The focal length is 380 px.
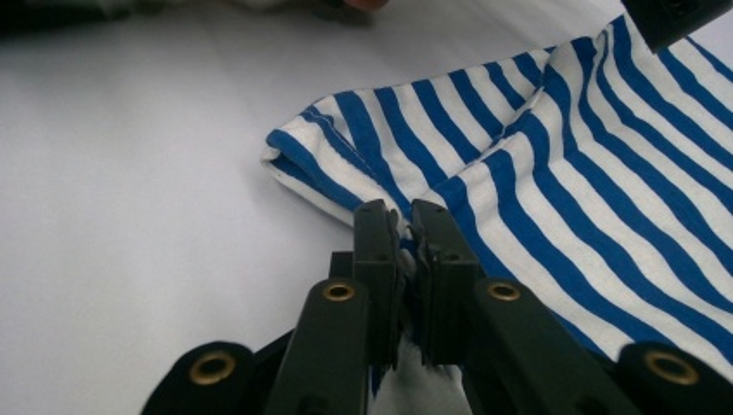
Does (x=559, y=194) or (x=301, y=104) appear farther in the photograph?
(x=301, y=104)

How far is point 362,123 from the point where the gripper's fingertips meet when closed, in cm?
3.8

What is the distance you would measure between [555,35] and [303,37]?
0.131 meters

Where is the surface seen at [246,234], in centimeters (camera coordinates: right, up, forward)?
(-3.6, -0.8, 11.5)

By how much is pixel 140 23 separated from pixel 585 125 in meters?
0.189

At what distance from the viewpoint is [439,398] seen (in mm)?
83

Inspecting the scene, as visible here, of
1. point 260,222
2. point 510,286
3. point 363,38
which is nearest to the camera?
point 510,286

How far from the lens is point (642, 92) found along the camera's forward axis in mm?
157

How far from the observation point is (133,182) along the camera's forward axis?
0.394 ft

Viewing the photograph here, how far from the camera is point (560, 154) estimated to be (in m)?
0.127

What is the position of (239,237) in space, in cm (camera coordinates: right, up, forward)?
(-3.8, -0.9, 11.4)

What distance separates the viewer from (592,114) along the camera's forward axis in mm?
143

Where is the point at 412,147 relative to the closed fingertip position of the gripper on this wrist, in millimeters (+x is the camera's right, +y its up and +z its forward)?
(6, 26, 12)

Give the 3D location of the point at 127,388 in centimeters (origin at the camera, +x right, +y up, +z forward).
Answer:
(-5.7, -4.3, 8.9)

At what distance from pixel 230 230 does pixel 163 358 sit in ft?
0.126

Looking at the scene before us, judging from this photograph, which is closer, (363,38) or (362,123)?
(362,123)

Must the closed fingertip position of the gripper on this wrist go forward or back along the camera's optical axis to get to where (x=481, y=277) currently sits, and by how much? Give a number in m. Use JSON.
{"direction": "back", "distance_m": 0.039}

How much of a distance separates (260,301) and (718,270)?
0.124 m

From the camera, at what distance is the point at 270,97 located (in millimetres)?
148

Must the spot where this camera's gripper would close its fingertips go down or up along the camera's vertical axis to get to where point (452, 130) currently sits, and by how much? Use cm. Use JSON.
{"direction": "up", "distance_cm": 3.4}

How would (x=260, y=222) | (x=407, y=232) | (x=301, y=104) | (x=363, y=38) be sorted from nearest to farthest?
(x=407, y=232) → (x=260, y=222) → (x=301, y=104) → (x=363, y=38)

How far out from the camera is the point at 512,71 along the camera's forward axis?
0.161 metres

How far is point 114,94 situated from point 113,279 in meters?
0.076

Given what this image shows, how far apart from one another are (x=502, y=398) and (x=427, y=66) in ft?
0.473

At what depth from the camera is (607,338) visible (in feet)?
0.286

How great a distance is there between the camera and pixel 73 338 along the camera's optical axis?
3.69 inches

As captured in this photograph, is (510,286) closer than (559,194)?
Yes
